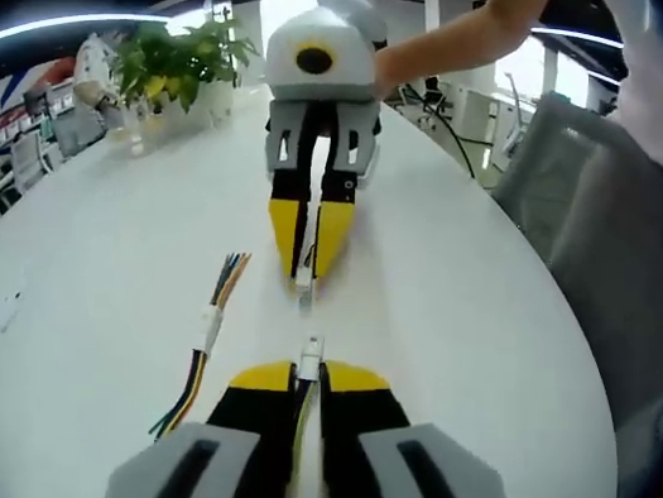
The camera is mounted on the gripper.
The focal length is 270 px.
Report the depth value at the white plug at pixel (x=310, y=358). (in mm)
127 millimeters
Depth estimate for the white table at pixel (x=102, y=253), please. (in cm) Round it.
21 centimeters
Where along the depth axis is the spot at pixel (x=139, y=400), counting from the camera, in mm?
110 millimeters
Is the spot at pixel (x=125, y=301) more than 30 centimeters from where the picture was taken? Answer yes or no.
No
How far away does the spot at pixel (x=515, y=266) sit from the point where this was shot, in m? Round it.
0.20 meters
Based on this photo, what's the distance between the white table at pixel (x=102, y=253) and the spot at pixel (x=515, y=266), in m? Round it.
0.41 meters
